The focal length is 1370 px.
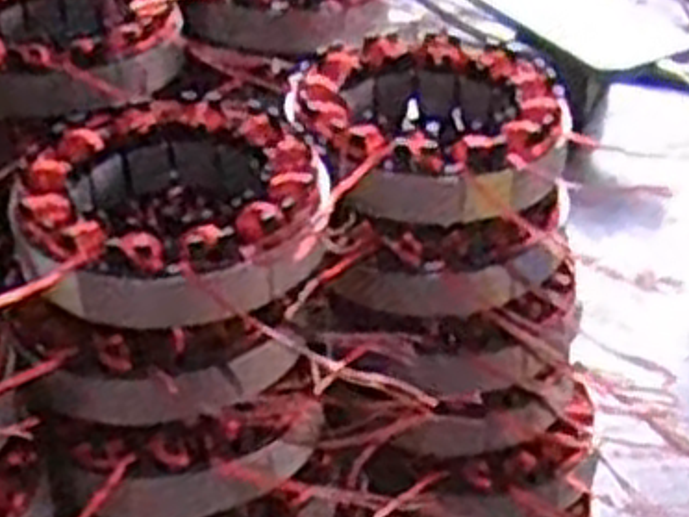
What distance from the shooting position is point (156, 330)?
0.384 metres

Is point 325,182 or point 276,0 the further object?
point 276,0

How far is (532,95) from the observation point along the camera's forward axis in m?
0.441

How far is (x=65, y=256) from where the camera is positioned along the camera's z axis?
370 mm

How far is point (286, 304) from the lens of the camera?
0.384 metres

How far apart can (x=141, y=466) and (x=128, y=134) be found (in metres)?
0.102

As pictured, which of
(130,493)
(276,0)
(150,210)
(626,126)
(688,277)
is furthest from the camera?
(626,126)

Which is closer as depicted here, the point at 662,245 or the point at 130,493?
the point at 130,493

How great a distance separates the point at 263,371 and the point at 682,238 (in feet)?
1.435

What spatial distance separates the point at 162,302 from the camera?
0.380 meters

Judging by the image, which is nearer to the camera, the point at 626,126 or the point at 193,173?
the point at 193,173

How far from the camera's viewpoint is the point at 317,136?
1.361 ft

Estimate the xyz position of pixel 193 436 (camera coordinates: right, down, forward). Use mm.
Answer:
(-43, 50, 391)

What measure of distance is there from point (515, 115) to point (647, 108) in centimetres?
52.9

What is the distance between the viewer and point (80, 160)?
40.8cm

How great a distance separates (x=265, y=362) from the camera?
0.372 metres

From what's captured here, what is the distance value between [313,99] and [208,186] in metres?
0.044

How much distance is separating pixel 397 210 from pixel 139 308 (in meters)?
0.082

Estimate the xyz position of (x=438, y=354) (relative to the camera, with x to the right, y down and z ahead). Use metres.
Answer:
(0.030, 0.031, 0.441)

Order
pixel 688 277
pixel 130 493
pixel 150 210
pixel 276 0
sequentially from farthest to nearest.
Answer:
pixel 688 277 → pixel 276 0 → pixel 150 210 → pixel 130 493

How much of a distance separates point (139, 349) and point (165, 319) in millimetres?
12

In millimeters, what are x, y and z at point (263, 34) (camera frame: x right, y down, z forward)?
(-30, -84, 523)

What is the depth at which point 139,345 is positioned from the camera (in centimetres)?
38.5
